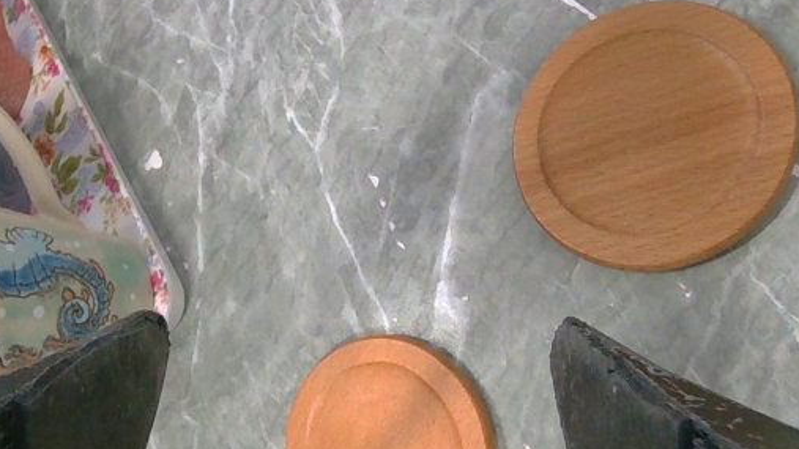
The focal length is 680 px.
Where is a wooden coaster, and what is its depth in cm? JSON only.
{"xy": [656, 126], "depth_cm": 22.2}
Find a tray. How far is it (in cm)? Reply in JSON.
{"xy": [57, 122], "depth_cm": 39.5}
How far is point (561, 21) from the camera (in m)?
0.249
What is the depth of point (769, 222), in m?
0.207
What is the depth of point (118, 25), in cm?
38.2
